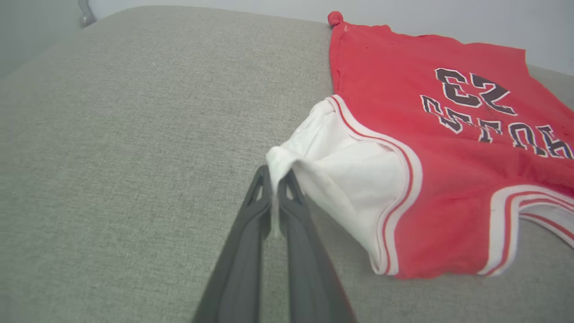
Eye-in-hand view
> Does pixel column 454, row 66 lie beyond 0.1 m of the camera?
yes
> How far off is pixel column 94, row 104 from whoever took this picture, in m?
0.207
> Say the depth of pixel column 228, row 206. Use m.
0.163
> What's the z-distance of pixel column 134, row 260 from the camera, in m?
0.141
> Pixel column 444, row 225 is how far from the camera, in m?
0.151
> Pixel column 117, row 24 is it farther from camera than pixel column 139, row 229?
yes
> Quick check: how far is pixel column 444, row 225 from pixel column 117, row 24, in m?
0.492
